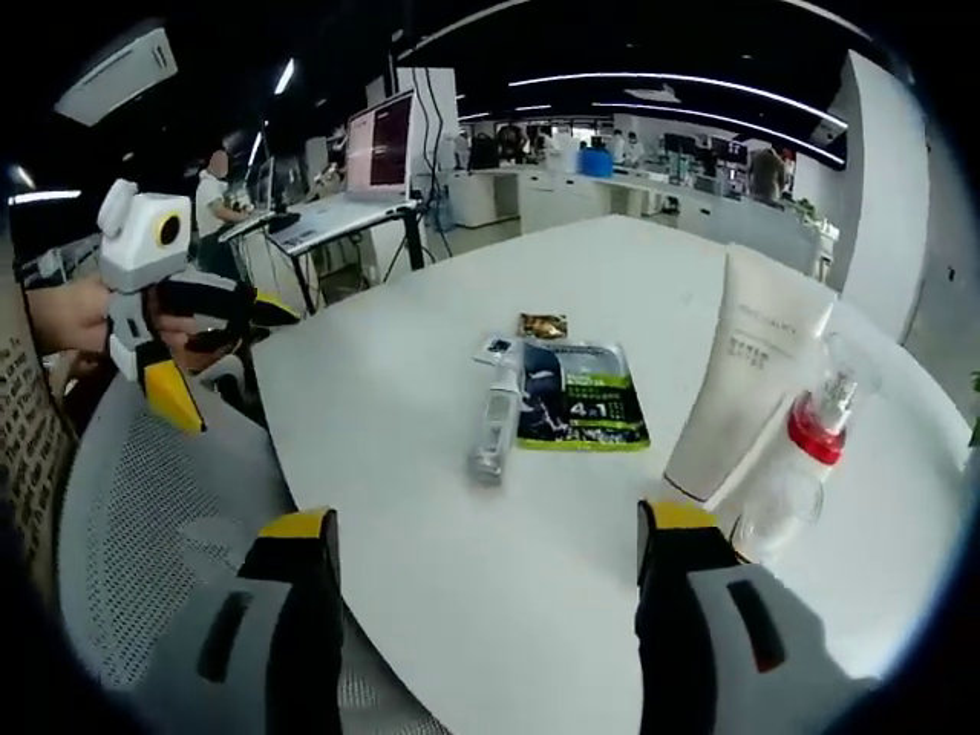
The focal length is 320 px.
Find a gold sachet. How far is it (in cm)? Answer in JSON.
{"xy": [536, 325], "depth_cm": 41.0}
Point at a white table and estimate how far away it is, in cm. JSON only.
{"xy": [414, 538], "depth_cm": 20.1}
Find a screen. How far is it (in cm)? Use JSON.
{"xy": [383, 146], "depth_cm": 53.3}
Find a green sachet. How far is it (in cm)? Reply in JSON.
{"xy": [582, 395], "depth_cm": 30.0}
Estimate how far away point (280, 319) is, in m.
0.24
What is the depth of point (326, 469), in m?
0.25
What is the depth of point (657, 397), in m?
0.29
